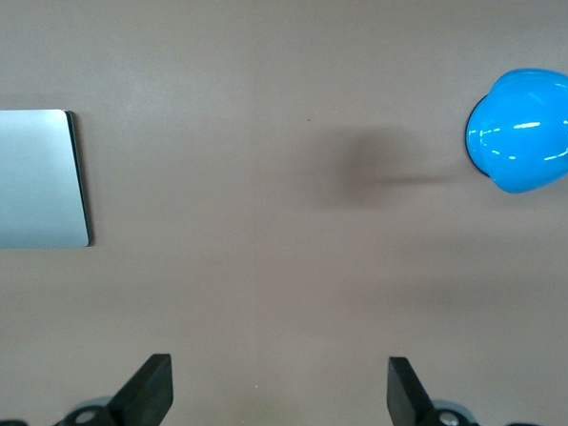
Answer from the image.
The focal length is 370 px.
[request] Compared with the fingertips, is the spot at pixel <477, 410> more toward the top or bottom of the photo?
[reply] bottom
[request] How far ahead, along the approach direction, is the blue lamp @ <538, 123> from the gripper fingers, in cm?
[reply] 16.5
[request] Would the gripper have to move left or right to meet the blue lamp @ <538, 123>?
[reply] right
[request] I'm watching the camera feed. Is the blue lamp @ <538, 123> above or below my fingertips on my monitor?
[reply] above
